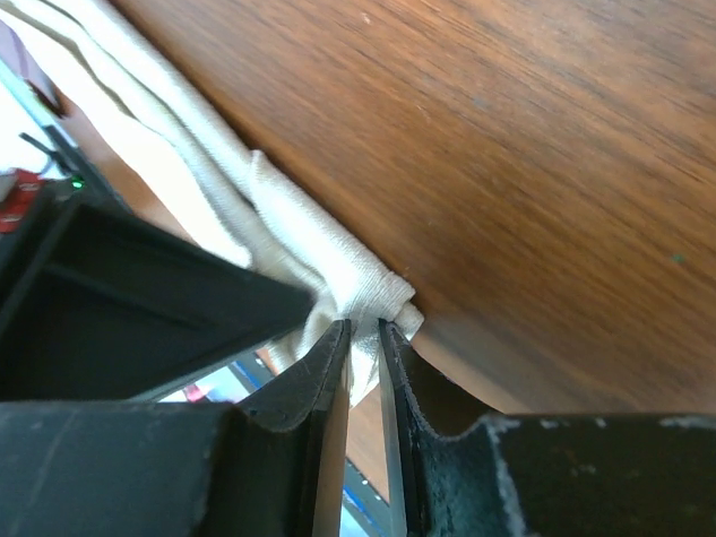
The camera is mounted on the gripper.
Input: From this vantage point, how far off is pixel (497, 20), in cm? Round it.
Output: 8 centimetres
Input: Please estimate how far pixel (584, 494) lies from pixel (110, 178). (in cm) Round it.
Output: 47 centimetres
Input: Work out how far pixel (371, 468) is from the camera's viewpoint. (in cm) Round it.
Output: 29 centimetres
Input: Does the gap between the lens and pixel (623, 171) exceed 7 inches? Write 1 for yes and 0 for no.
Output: 0
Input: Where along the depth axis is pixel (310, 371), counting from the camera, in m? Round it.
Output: 0.10 metres
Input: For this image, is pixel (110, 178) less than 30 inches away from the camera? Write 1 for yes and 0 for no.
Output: 1
